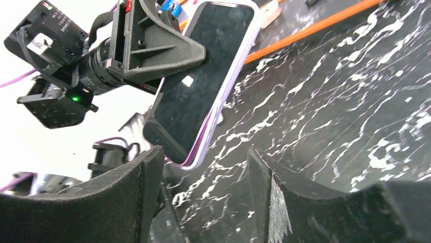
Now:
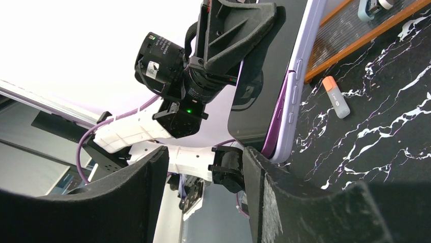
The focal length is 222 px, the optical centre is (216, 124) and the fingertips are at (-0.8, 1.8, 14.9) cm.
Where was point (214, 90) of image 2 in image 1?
[113, 86]
